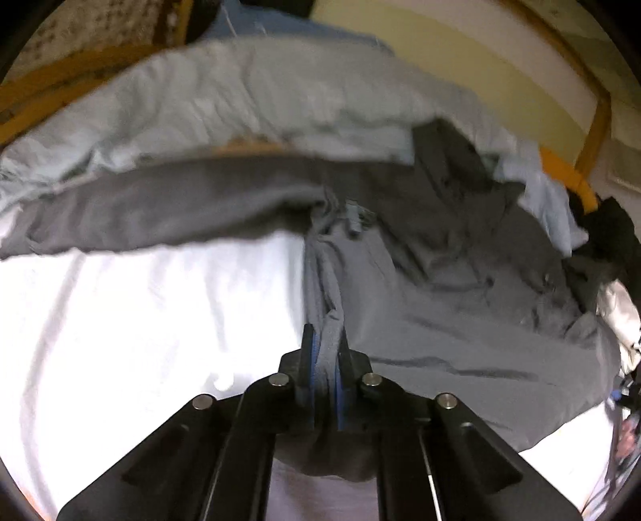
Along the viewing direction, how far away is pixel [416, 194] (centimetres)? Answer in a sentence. From the viewpoint of this photo, pixel [416, 194] is 37.7 centimetres away.
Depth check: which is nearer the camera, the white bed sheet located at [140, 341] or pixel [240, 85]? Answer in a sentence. Of pixel [240, 85] and the white bed sheet located at [140, 341], the one nearer the lens is the white bed sheet located at [140, 341].
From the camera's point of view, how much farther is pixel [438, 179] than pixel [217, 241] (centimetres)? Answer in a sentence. In this image, pixel [438, 179] is behind pixel [217, 241] by roughly 18.8 centimetres.
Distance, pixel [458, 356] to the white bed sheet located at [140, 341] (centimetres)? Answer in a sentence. distance from pixel [458, 356] to the white bed sheet located at [140, 341] is roughly 24.6 centimetres
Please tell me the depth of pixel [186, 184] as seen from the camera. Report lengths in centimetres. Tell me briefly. Pixel [186, 184] appears at a camera distance of 23.9 centimetres.
